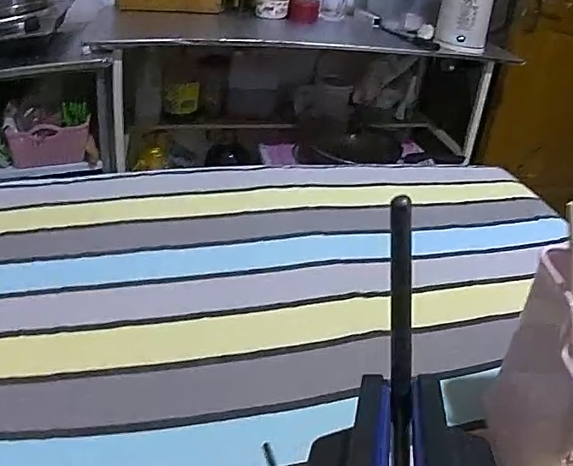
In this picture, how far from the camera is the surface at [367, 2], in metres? 1.530 m.
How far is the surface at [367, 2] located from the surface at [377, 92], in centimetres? 29.5 cm.
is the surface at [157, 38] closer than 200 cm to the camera Yes.
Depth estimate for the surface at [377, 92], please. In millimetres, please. 1607 mm.
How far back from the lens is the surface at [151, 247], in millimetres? 505 mm.
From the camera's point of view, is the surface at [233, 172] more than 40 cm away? Yes.
